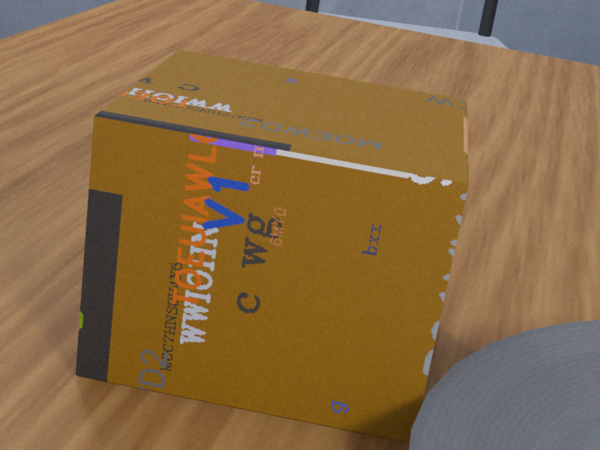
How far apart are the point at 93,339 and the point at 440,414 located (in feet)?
0.35

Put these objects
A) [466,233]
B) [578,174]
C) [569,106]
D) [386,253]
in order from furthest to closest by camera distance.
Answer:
[569,106] → [578,174] → [466,233] → [386,253]

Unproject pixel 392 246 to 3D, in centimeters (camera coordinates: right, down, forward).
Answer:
(2.6, 0.6, 29.5)

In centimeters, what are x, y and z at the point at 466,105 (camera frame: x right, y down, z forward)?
(5.8, -4.2, 36.5)

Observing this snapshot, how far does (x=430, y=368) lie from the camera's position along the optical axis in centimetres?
36.3

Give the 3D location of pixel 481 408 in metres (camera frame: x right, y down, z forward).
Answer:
(0.054, 0.054, 0.312)

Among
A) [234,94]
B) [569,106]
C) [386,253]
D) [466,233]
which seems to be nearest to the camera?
[386,253]

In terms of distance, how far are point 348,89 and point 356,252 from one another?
0.273ft

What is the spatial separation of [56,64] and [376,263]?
16.59 inches

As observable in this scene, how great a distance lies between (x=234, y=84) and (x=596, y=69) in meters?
0.63

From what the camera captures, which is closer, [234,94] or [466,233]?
[234,94]

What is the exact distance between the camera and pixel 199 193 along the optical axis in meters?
0.30

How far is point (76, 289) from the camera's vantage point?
380mm

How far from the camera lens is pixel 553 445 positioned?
1.009 feet

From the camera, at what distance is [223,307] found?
30.9cm

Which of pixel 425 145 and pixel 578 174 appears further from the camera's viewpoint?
pixel 578 174

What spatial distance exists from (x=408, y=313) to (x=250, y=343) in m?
0.05

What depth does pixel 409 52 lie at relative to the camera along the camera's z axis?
0.85m

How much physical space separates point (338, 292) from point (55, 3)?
11.005 feet

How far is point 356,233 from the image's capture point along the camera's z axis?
295mm

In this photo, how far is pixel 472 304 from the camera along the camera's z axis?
1.370 feet

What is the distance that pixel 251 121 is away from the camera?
1.013 ft
